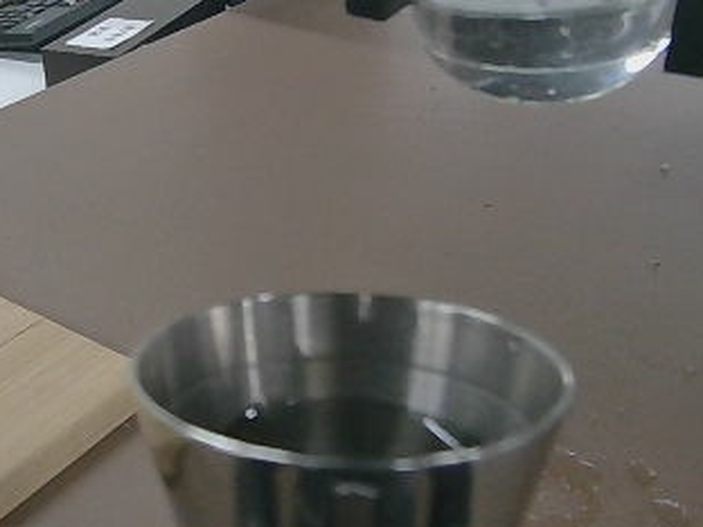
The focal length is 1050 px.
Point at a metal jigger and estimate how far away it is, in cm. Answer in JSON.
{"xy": [393, 521], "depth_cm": 12.5}
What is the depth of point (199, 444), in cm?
12.3
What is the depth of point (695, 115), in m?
0.667
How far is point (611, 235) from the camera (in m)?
0.537
